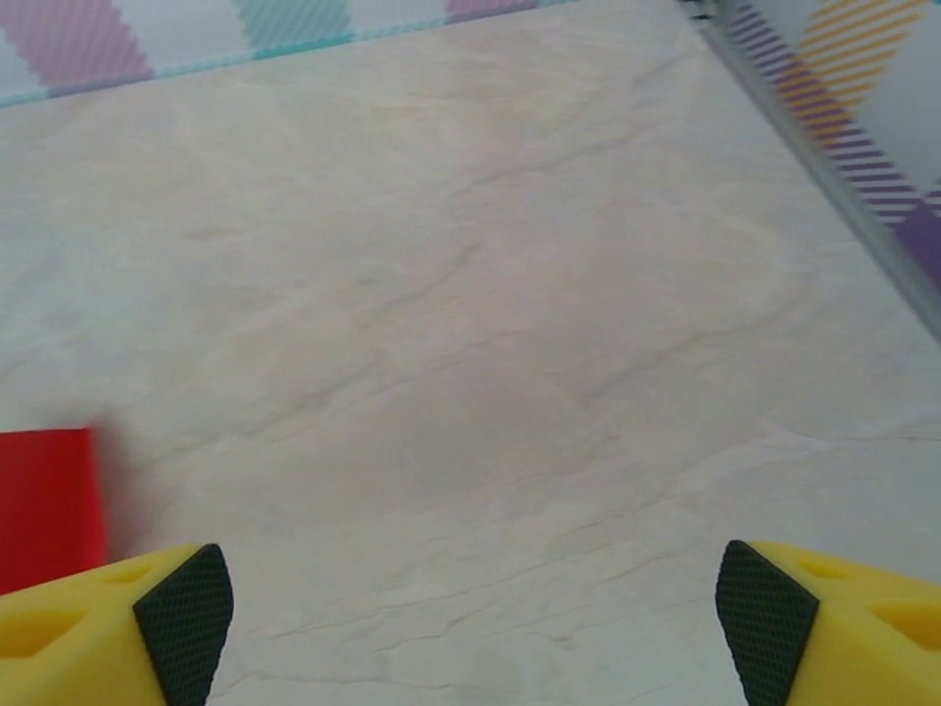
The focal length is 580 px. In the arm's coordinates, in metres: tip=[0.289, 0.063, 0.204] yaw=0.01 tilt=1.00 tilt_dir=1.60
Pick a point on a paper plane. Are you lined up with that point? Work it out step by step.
Paper plane: at (44, 499)
Where the gripper would land if it went straight down: (486, 653)
Gap right in the picture ≈ -0.218 m
Gap up in the picture ≈ 0.067 m
Picture right, in the arm's axes = (cos(yaw), sin(yaw)) = (cos(0.01), sin(0.01)) = (1.000, 0.010)
Picture up, in the arm's axes = (-sin(yaw), cos(yaw)) = (-0.010, 1.000)
Move = gap right * picture right + gap up * picture up = -0.218 * (1.000, 0.010) + 0.067 * (-0.010, 1.000) = (-0.219, 0.065) m
Goal = tip + move = (0.289, 0.063) + (-0.219, 0.065) = (0.070, 0.128) m
Distance to move = sqrt((-0.219)^2 + 0.065^2) = 0.228 m
Lined up (within 0.02 m)? 0.228 >= 0.02, so no
